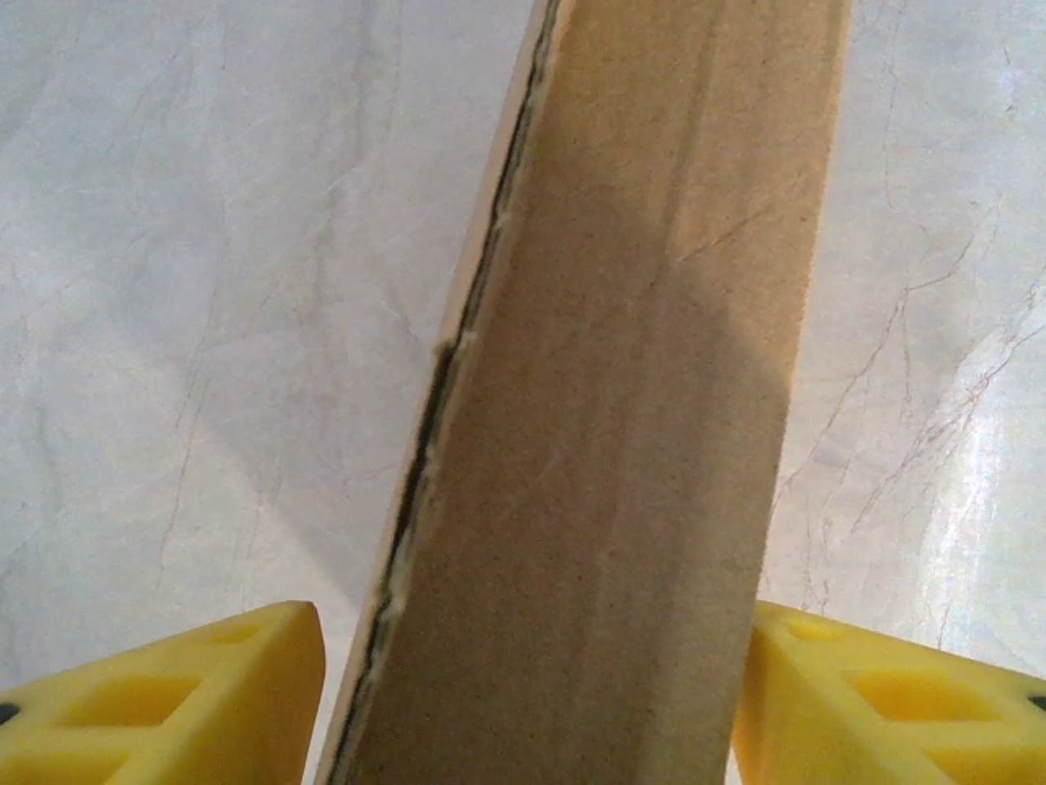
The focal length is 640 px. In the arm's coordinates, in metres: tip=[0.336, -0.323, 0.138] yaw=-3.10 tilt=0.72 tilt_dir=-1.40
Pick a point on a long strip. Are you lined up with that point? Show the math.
Long strip: pixel (638, 409)
Where the gripper would land if it went straight down: (519, 637)
Error right in the picture ≈ 0.016 m
Error up in the picture ≈ 0.026 m
Picture right, in the arm's axes = (cos(yaw), sin(yaw)) = (cos(-3.10), sin(-3.10)) = (-0.999, -0.042)
Picture up, in the arm's axes = (-sin(yaw), cos(yaw)) = (0.042, -0.999)
Move = error right × picture right + error up × picture up = 0.016 × (-0.999, -0.042) + 0.026 × (0.042, -0.999) = (-0.015, -0.027) m
Goal = tip + move = (0.336, -0.323) + (-0.015, -0.027) = (0.321, -0.350) m
Length of the move = √((-0.015)² + (-0.027)²) = 0.031 m
Lined up (within 0.02 m)? 0.031 ≥ 0.02, so no
